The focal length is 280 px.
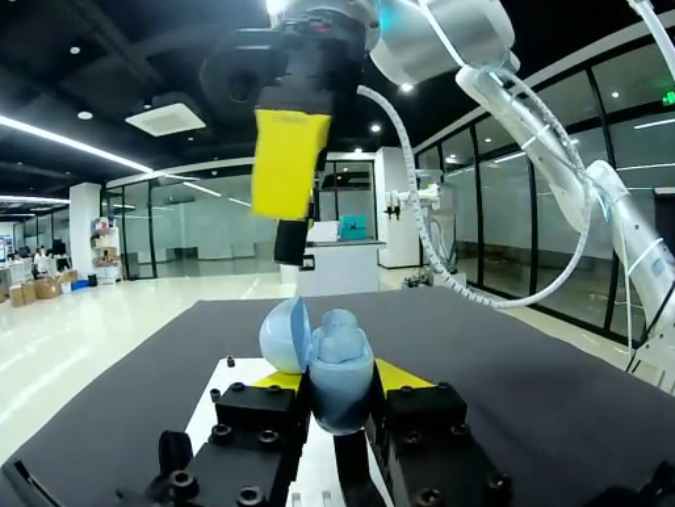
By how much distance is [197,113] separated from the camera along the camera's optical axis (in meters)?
3.04

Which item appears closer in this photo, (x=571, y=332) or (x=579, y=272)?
(x=571, y=332)

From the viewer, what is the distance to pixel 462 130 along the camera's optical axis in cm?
337.2

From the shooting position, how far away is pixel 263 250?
4.86 meters

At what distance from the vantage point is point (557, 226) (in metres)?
1.98

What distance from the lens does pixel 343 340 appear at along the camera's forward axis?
0.10 meters

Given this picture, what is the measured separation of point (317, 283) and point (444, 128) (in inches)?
124.20

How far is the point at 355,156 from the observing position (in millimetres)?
4715

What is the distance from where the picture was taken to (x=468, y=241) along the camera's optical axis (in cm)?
350.3

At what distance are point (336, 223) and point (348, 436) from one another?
110.22 inches

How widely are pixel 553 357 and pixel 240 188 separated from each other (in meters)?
5.21

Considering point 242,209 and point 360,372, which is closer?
point 360,372

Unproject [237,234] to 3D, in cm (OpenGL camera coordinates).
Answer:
(-184.4, 35.2, -484.4)

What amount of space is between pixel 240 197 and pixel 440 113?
368.2 centimetres

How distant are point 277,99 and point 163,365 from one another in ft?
1.25

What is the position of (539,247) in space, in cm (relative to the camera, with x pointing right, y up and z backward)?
(200.8, 6.8, -223.3)

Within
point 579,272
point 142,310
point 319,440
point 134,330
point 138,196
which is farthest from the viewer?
point 138,196

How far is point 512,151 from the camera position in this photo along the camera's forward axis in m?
2.53

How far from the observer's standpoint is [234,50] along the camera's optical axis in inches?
5.13

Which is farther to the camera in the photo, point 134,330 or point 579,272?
point 134,330

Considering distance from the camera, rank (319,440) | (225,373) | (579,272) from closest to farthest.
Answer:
1. (319,440)
2. (225,373)
3. (579,272)

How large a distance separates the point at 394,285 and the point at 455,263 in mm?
861

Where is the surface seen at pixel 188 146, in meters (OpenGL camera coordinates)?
(-2.770, 1.978, -4.315)
